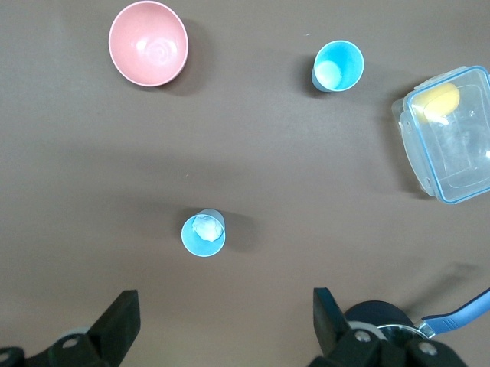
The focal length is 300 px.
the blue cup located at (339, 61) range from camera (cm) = 51.3
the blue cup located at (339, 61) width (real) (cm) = 8.3
